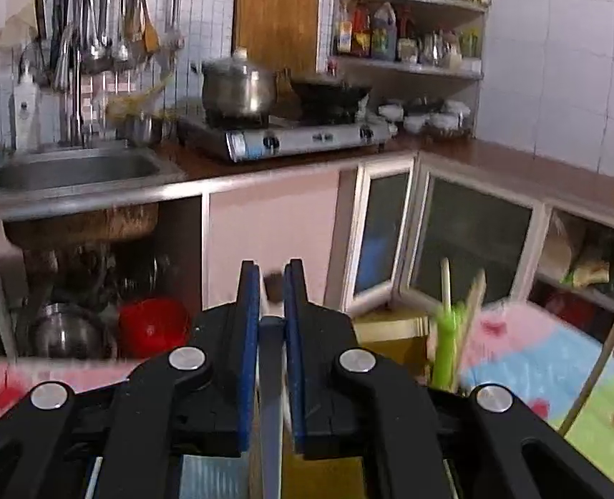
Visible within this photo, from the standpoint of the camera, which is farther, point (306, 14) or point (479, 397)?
point (306, 14)

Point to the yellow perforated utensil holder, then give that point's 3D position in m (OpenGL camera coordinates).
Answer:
[389, 330], at (0.059, -0.059, -0.313)

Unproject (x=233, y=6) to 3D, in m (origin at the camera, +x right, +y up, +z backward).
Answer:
(-0.278, 0.934, -1.515)

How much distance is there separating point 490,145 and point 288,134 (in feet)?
3.59

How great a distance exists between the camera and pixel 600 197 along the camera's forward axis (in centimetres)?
125.8

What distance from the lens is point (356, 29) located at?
1875 mm

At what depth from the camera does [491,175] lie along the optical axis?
144.1 cm

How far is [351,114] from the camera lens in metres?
1.58

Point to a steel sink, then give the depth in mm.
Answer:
(78, 172), 1064 mm

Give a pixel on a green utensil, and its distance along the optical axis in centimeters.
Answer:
[444, 348], 30.4 centimeters

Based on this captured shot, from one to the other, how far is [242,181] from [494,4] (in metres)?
1.55

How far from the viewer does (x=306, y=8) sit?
1720mm

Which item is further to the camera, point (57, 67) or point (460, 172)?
point (460, 172)

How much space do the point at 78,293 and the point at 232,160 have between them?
0.69m

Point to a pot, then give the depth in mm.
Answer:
(242, 90), 1267 mm

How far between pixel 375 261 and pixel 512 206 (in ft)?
1.92

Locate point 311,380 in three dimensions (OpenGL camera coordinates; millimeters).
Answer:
(1, -26, -85)

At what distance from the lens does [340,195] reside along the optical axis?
5.022 ft

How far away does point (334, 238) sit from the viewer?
1.61m

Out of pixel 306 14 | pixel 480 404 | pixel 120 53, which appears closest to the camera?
pixel 480 404

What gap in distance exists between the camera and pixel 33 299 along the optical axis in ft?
4.25
